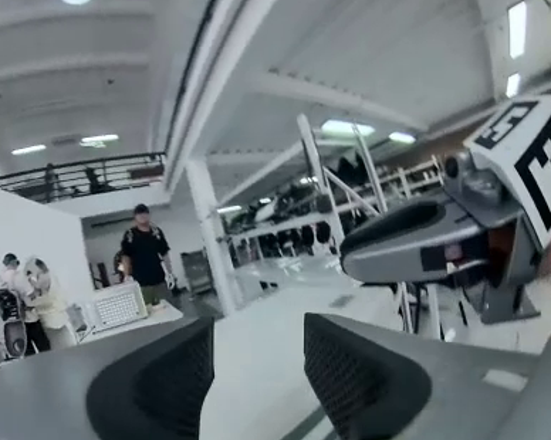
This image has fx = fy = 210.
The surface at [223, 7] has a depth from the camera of 1.10 metres.
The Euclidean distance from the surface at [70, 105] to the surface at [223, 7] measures 6.08 metres.
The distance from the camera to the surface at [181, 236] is 5.65 metres.
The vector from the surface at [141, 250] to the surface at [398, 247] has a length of 2.73 metres.
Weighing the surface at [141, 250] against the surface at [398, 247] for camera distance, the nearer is the surface at [398, 247].
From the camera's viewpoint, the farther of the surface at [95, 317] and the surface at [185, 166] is the surface at [185, 166].
